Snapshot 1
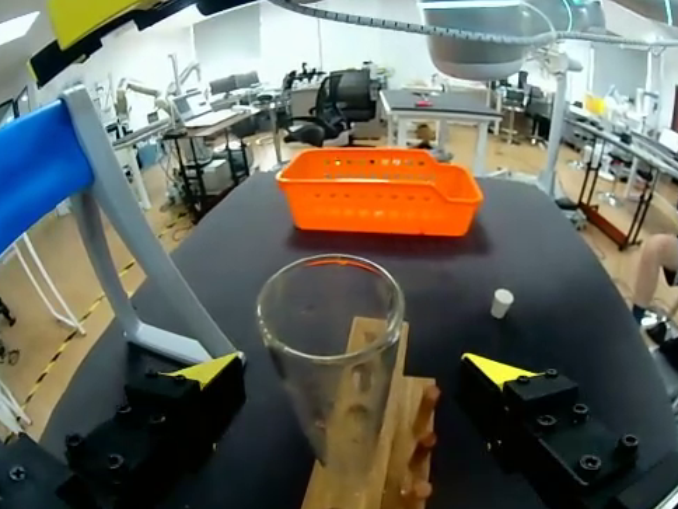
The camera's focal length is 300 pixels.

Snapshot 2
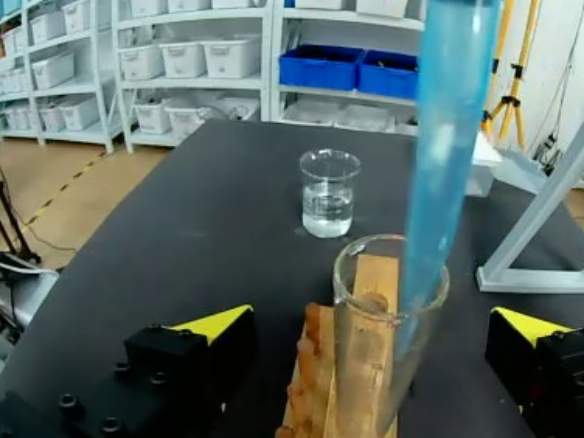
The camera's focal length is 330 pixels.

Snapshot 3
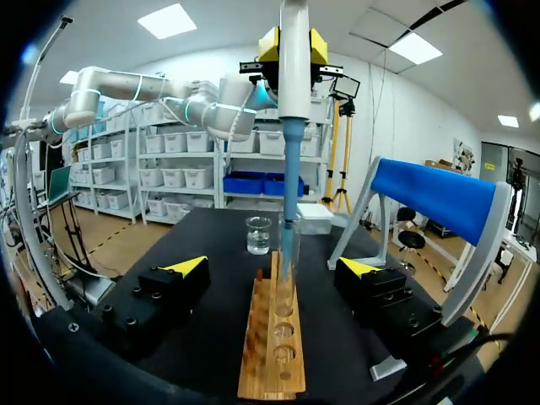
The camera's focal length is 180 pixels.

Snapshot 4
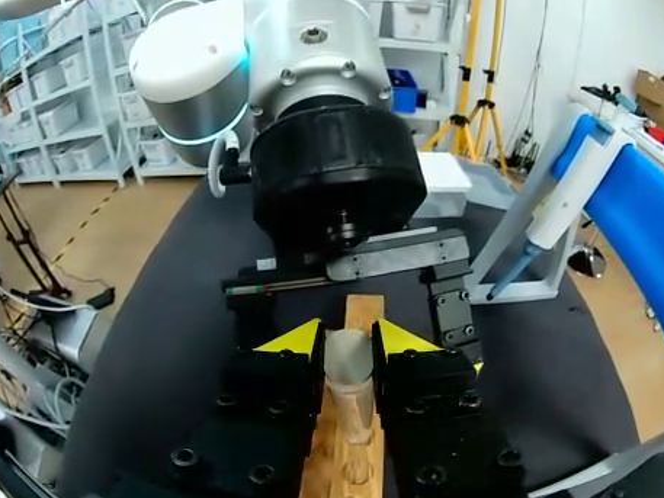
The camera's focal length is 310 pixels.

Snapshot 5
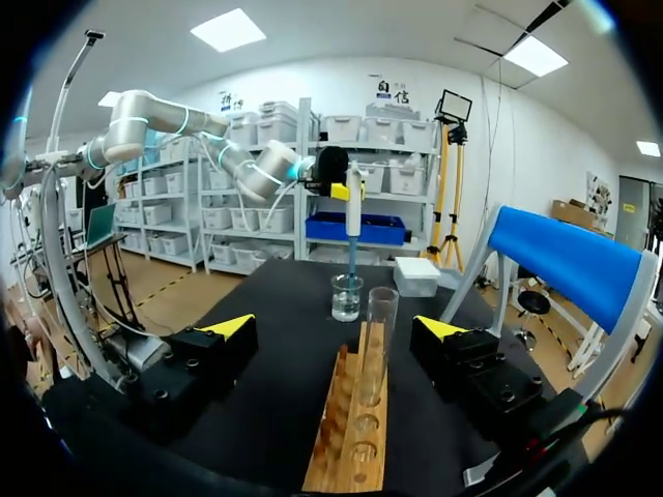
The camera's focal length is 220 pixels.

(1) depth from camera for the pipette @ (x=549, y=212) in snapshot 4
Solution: about 0.20 meters
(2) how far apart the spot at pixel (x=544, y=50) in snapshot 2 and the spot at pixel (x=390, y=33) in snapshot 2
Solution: about 1.12 meters
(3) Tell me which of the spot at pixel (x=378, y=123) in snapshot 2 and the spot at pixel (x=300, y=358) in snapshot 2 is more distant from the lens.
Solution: the spot at pixel (x=378, y=123) in snapshot 2
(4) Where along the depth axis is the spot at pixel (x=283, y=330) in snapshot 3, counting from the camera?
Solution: about 0.16 meters
